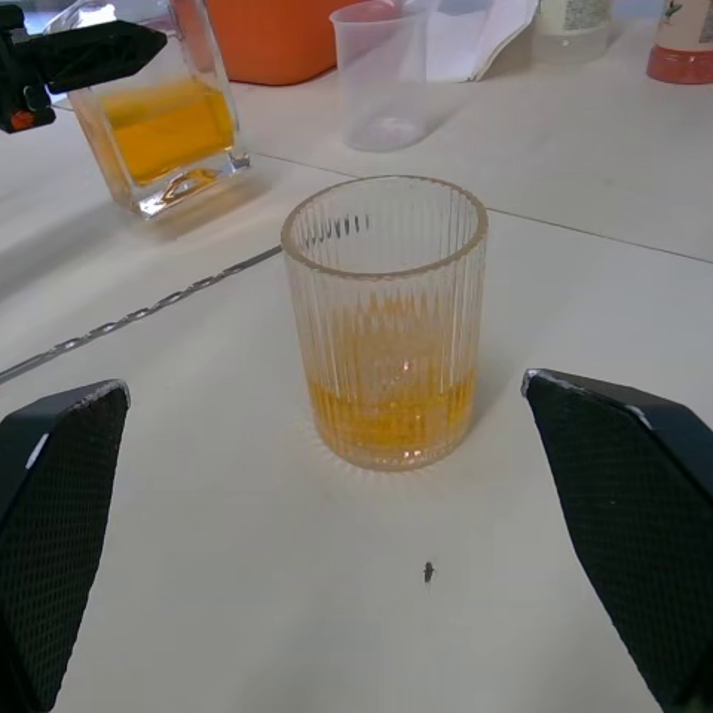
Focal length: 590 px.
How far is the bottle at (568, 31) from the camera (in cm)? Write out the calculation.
True size ~ 6.1 cm
Edges: (534, 31), (608, 31)
Size in the image = 608 - 534 = 74 px
Depth = focal length * true size / size in the image = 590 * 6.1 / 74 = 48.6 cm
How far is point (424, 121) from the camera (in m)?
0.449
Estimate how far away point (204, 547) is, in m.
0.215
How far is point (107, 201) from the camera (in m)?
0.459
